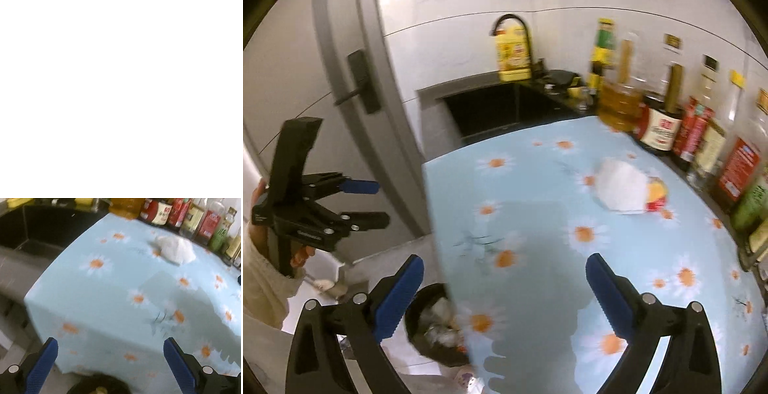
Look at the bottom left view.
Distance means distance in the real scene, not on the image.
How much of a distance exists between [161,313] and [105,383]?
373 millimetres

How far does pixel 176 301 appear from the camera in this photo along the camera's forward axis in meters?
0.250

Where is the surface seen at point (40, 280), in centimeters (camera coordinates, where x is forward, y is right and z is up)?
(21.2, -12.9, 2.7)

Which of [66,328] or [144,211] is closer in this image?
[66,328]

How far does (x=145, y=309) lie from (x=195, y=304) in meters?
0.112

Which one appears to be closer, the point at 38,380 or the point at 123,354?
the point at 38,380

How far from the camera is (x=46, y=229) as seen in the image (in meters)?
0.522

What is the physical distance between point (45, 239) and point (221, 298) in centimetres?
68.0

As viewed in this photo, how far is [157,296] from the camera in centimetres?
24.7

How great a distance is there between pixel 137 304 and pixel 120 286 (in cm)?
4.1

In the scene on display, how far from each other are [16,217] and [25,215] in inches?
1.81

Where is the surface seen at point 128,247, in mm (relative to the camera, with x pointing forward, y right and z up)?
(329, 18, 113)

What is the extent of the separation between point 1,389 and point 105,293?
19.3 cm

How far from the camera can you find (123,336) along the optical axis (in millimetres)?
187

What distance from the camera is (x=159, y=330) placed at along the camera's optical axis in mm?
205

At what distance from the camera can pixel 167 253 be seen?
0.317 meters

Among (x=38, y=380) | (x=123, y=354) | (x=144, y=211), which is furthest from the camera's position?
(x=144, y=211)

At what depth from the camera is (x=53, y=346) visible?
93mm

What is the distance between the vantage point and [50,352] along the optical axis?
3.46 inches

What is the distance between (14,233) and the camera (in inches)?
18.74

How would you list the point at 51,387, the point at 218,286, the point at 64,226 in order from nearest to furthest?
the point at 218,286 → the point at 64,226 → the point at 51,387

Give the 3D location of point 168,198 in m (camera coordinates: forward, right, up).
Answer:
(0.383, 0.158, 0.314)

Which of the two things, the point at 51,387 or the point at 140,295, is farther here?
the point at 51,387
